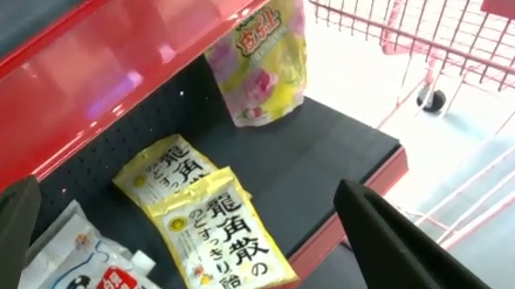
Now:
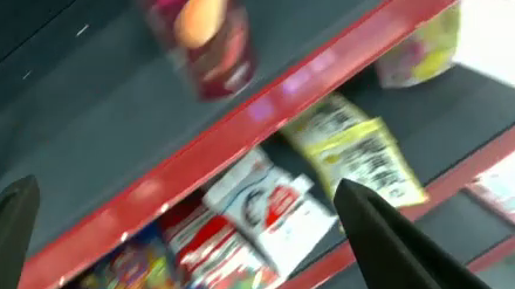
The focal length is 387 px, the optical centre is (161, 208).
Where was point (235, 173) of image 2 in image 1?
[51, 253]
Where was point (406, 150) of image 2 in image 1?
[262, 210]
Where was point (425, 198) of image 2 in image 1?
[292, 272]
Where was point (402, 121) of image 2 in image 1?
[256, 168]
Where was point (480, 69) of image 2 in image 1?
[330, 106]
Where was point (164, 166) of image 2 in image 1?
out of view
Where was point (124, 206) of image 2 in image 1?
out of view
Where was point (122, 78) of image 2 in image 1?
out of view
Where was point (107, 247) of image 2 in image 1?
out of view
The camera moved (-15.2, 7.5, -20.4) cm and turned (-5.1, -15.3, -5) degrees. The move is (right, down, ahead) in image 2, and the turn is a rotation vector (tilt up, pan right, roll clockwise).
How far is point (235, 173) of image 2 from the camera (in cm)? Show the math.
Same point in image 1: (51, 253)
Lens distortion: small
Corrected for the turn = (51, 253) rotated by (5.1, 15.3, 5) degrees = (156, 212)
Disparity in x = 156 - 235 = -79 px
Pixels from centre = 156 - 161 = -5 px
Depth = (focal length * move right - pixels from centre * move ahead) / disparity = (387 * (-15.2) - (-5) * (-20.4)) / (-79) = (-5882.4 - 102) / (-79) = -5984.4 / (-79) = 75.8 cm
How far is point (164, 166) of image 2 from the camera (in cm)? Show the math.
Same point in image 1: out of view, so can't triangulate
Estimated depth ≈ 35.1 cm
